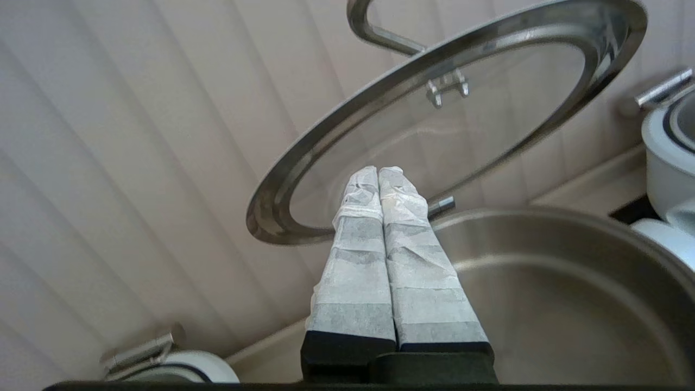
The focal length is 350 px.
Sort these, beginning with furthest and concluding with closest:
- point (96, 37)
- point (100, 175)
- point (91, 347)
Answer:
point (91, 347) → point (100, 175) → point (96, 37)

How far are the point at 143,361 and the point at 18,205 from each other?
0.791 feet

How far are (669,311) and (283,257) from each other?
436 mm

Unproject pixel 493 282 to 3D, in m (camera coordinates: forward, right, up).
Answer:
(0.439, 0.182, -0.102)

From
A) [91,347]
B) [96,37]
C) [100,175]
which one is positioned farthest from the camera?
[91,347]

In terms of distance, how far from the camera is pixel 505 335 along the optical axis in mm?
396

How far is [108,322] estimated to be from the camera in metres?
0.496

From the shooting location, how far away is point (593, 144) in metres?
0.548

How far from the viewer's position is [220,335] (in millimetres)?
551

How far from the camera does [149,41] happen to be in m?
0.370

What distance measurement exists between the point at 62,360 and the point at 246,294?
0.882 feet

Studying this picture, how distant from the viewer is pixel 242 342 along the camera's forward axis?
1.857ft

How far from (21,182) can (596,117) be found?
0.768 meters

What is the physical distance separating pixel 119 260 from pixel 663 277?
602 millimetres

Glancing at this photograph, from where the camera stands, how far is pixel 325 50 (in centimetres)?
41.3

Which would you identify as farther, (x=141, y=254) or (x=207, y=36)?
(x=141, y=254)

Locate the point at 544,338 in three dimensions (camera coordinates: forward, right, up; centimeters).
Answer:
(37.6, 21.1, -14.8)

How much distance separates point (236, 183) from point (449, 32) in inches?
12.96

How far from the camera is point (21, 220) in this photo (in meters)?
0.416

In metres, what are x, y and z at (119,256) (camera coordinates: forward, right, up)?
(0.463, -0.302, -0.074)

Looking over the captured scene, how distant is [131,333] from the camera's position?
0.509m

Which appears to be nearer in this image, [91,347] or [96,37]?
[96,37]
